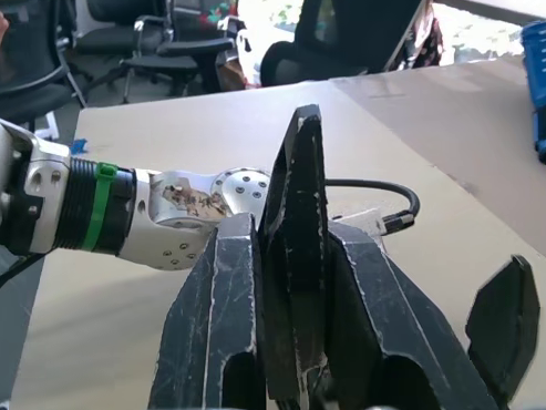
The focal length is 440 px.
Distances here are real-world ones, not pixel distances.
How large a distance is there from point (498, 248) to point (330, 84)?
16.57 inches

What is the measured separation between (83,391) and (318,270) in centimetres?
24.1

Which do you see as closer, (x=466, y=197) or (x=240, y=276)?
(x=240, y=276)

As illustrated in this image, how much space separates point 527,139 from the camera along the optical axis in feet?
1.73

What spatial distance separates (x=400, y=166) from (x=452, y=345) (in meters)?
0.43

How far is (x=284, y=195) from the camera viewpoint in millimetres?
77

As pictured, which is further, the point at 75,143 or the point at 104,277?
the point at 75,143

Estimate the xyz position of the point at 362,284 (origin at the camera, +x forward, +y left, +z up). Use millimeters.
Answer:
(70, -14, -13)

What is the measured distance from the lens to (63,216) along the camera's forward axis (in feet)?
0.77

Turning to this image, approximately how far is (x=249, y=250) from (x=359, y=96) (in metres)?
0.62

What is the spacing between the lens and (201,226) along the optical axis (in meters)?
0.27

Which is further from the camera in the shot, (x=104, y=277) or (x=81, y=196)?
(x=104, y=277)

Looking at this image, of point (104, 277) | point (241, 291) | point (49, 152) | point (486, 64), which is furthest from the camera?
point (486, 64)

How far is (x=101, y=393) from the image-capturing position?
0.26 metres

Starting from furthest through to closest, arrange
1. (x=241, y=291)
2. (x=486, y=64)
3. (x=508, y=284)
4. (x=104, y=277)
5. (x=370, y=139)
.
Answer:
(x=486, y=64) > (x=370, y=139) > (x=104, y=277) > (x=508, y=284) > (x=241, y=291)

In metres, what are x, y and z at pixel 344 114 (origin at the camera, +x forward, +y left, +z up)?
(0.599, -0.100, 0.126)

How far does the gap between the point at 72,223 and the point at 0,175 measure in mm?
44

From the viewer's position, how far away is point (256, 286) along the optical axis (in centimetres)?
6.9

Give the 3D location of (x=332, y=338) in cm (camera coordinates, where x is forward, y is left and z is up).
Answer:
(7.9, -1.1, -2.4)

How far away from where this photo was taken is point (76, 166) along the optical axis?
9.46 inches

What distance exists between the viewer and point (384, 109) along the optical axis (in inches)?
24.09

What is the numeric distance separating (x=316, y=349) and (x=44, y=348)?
0.880 feet

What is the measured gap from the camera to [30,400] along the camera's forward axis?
25.5 centimetres
